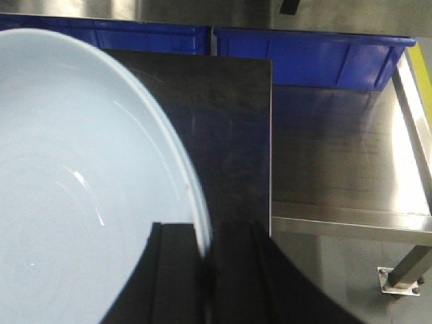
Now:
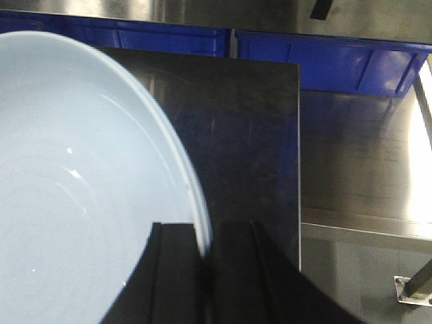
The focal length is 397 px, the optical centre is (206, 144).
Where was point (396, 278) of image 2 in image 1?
[379, 269]
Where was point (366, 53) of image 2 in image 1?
[344, 47]
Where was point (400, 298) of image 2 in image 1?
[384, 288]
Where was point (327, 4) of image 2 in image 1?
out of view
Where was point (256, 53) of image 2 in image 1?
[236, 49]
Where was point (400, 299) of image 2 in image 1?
[384, 290]
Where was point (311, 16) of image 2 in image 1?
[281, 11]
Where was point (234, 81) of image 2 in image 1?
[207, 78]
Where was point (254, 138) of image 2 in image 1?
[226, 135]
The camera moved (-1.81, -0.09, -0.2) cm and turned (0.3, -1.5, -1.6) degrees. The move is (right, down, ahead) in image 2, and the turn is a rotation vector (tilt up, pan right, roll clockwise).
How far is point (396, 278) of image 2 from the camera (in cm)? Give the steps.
In image 1: (379, 269)
Lens distortion: small
With the camera's turn undone = (379, 269) rotated by (-0.3, 1.5, 1.6) degrees = (388, 278)
Disparity in x = 388 - 396 = -8 px, too small to triangulate
Depth ≈ 105.6 cm
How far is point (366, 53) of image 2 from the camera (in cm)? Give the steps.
In image 1: (344, 47)
Lens distortion: small
With the camera's turn undone = (344, 47) rotated by (-0.3, 1.5, 1.6) degrees = (358, 52)
Disparity in x = 358 - 366 = -8 px, too small to triangulate
Depth ≈ 97.7 cm
